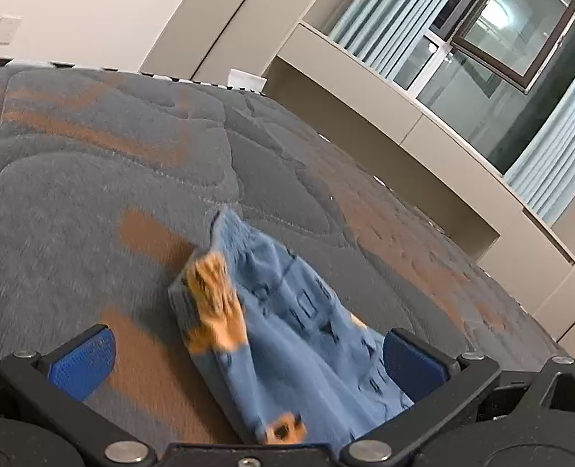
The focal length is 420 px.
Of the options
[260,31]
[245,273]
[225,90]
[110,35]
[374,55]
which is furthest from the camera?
[374,55]

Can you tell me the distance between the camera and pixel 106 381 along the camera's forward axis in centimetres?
13.4

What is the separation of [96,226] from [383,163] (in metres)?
2.113

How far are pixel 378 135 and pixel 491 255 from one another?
0.856m

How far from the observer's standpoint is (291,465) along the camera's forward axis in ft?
0.192

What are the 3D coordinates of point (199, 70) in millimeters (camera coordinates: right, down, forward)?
(-408, -773, 1835)

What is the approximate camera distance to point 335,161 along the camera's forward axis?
104.4 cm

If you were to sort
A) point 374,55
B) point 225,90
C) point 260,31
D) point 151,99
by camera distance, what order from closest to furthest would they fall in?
point 151,99
point 225,90
point 260,31
point 374,55

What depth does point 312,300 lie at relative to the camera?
0.801ft

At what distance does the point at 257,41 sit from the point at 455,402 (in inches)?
75.53

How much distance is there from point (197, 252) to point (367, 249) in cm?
34.9

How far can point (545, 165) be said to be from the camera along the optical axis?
6.875 ft

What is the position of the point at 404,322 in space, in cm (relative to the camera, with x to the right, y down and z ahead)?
(12.6, 9.5, 42.5)

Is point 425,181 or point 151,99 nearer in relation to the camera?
point 151,99

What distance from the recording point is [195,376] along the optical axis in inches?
6.61

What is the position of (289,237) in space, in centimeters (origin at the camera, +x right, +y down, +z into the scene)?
(0.2, 0.4, 39.7)

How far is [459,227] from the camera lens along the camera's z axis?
2180mm

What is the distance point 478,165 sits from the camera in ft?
5.781

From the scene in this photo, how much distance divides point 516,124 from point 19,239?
9.745ft

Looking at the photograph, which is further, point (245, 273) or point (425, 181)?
point (425, 181)

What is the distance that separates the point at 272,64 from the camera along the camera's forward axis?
181.3 centimetres

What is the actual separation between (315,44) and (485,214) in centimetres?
110.5

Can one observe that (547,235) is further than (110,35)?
Yes
